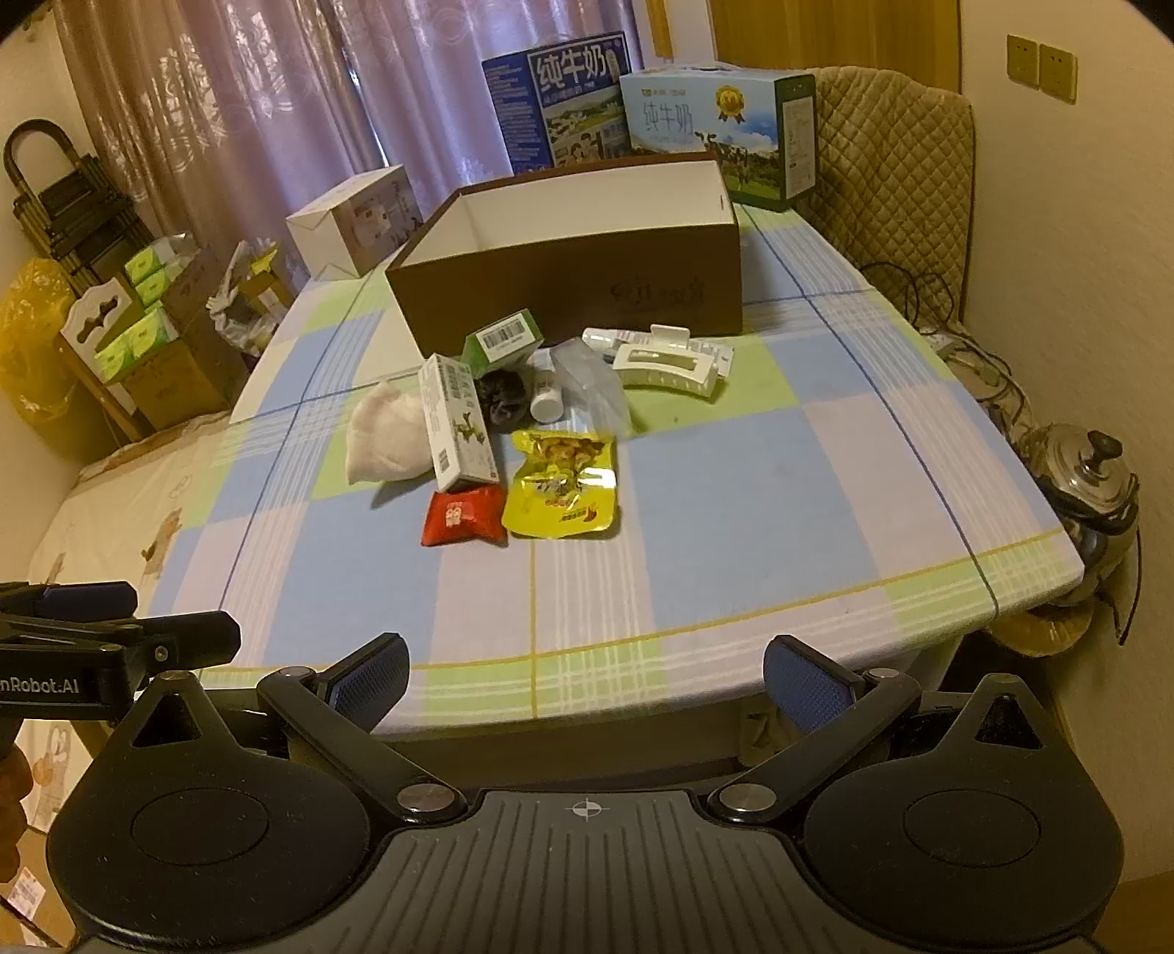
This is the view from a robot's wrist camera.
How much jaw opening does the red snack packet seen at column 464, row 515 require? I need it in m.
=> 0.037 m
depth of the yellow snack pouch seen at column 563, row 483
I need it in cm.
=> 39.7 cm
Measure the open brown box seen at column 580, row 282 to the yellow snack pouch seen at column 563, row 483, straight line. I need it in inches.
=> 8.2 in
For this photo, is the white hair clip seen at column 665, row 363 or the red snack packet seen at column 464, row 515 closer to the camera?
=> the red snack packet
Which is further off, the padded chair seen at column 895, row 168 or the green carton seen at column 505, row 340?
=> the padded chair
